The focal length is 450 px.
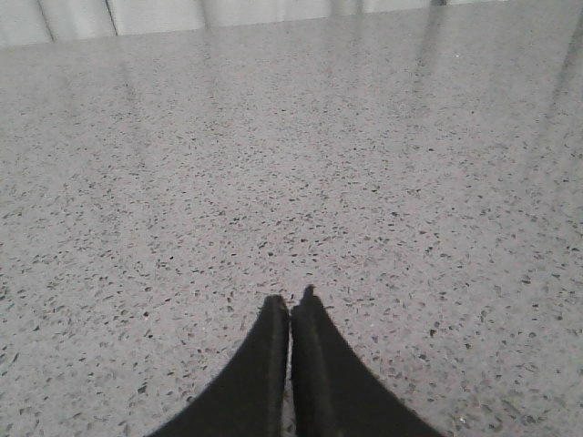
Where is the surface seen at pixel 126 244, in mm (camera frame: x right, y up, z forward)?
(-80, -21, 217)

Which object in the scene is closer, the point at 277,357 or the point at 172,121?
the point at 277,357

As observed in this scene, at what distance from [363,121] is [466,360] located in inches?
7.66

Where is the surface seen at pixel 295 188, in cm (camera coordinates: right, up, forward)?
(0.2, 0.7, 24.9)

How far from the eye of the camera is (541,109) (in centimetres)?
31.7

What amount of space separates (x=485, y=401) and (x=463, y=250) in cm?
7.2

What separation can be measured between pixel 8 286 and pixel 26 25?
0.43 metres

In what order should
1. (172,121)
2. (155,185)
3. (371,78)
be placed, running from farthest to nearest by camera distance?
(371,78) > (172,121) > (155,185)

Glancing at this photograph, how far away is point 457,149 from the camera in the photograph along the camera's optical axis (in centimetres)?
27.6

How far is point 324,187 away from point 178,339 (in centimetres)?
11.7

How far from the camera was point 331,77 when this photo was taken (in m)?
0.39

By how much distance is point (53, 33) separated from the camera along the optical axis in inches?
20.70

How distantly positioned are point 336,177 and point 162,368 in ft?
0.46

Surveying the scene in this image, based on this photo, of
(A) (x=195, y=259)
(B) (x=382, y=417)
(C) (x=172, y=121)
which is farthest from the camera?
(C) (x=172, y=121)

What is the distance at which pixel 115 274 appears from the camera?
0.20 m

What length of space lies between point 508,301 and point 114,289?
0.16 meters

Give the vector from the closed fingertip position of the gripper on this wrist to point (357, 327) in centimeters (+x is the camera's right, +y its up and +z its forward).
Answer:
(2.5, -1.5, 5.3)

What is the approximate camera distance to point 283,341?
0.291 feet

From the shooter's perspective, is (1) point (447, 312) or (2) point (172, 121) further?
(2) point (172, 121)

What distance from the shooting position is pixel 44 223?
0.775 feet

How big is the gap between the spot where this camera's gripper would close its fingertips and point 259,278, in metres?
0.08

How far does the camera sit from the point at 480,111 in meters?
0.32

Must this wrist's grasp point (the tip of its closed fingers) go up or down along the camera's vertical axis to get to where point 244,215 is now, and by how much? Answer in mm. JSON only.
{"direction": "up", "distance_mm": 25}

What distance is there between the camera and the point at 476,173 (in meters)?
0.25

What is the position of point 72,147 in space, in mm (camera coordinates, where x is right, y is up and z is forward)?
(-148, 36, 306)

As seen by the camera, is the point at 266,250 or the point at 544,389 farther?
the point at 266,250

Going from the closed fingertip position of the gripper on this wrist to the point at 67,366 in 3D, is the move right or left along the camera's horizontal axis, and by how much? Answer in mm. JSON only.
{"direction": "left", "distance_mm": 80}
